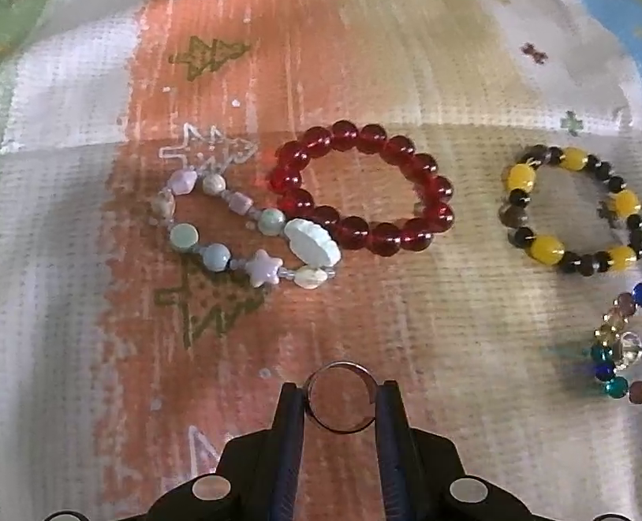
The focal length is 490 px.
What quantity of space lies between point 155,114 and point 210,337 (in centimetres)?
11.3

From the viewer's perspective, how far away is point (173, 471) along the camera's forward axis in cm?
14.3

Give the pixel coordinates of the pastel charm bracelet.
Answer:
[243, 238]

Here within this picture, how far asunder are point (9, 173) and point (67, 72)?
0.218 ft

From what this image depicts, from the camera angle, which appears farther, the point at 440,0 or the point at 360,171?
the point at 440,0

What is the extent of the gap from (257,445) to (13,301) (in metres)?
0.13

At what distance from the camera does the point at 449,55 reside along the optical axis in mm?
247

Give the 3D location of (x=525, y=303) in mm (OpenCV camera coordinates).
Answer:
(85, 18, 188)

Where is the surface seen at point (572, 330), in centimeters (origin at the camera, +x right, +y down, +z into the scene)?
(10.7, 2.9, 18.5)

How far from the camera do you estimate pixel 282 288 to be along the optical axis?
180 mm

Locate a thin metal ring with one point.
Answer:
[341, 409]

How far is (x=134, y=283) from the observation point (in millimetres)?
173

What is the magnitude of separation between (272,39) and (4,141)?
14.8cm

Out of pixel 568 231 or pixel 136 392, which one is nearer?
pixel 136 392

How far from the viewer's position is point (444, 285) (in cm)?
18.8

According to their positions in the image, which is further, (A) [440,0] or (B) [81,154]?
(A) [440,0]

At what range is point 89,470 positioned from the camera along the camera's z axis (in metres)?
0.14

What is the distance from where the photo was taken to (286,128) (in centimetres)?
21.5

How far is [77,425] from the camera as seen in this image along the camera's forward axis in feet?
0.47
